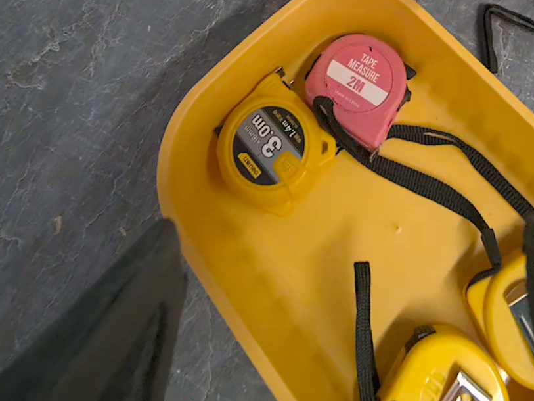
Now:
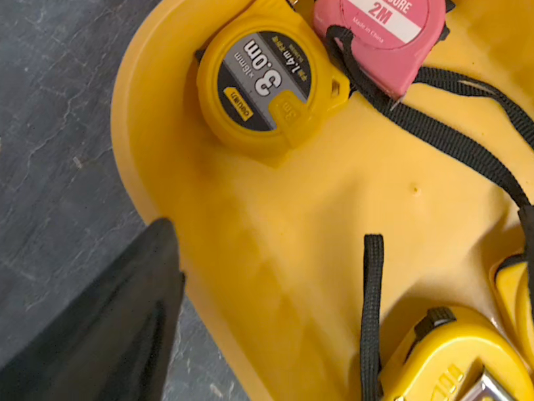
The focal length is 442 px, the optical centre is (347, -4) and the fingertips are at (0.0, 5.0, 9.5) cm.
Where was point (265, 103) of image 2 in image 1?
[270, 163]
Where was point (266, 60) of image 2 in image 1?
[269, 129]
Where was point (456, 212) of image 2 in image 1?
[433, 245]
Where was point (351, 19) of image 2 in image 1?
[333, 91]
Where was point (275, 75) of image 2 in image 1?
[277, 140]
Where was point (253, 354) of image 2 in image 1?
[275, 364]
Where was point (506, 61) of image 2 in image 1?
[460, 113]
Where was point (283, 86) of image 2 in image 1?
[283, 148]
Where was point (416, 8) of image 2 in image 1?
[383, 78]
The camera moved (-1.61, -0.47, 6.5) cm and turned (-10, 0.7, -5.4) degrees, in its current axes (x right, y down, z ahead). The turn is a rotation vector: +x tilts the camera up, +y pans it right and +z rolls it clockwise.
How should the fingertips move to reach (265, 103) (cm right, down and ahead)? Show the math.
Match in image 1: (270, 163)
Lens distortion: small, but non-square pixels can throw off triangulation
Estimated depth ≈ 18.5 cm
Right of the camera ≈ -3.5 cm
Down from the camera ≈ 4.2 cm
Offset = (right, down, depth) − fingertips = (-3.5, 4.2, 18.5) − (0.0, 5.0, 9.5) = (-3.5, -0.8, 9.0) cm
If I closed now, would that point be between the fingertips? no
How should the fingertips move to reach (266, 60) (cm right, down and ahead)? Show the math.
Match in image 1: (269, 129)
Lens distortion: small, but non-square pixels can throw off triangulation
Estimated depth ≈ 19.0 cm
Right of the camera ≈ -3.5 cm
Down from the camera ≈ 2.6 cm
Offset = (right, down, depth) − fingertips = (-3.5, 2.6, 19.0) − (0.0, 5.0, 9.5) = (-3.5, -2.4, 9.5) cm
If I closed now, would that point be between the fingertips? no
